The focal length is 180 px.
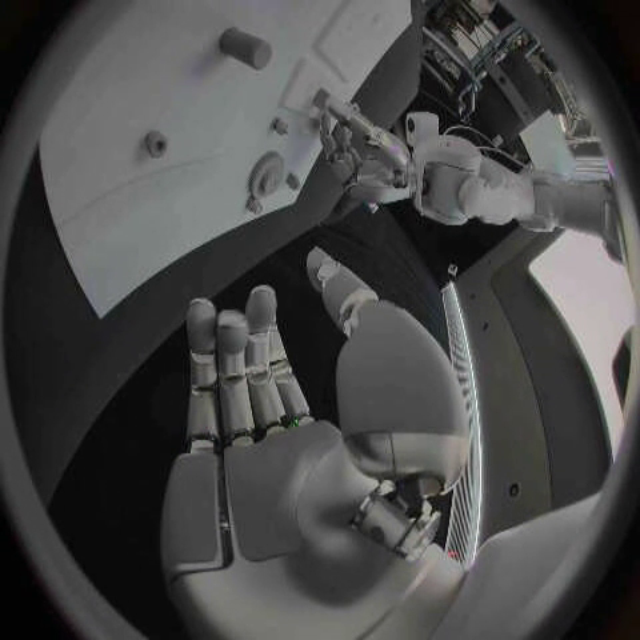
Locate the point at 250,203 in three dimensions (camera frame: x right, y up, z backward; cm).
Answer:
(-9.6, 13.7, -23.5)

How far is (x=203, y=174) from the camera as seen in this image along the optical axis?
13.9cm

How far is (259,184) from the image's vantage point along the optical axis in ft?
0.692

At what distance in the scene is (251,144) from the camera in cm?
16.2

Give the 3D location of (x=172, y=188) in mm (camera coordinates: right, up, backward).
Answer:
(-131, 96, -118)

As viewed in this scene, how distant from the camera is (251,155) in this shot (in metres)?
0.175

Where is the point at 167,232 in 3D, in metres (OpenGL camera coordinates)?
(-0.157, 0.074, -0.145)

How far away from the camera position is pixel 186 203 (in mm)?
144

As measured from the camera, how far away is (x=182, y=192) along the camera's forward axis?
13.1cm

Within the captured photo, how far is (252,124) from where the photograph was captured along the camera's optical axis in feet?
0.463

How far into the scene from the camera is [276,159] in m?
0.202

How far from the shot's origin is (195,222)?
0.175 metres
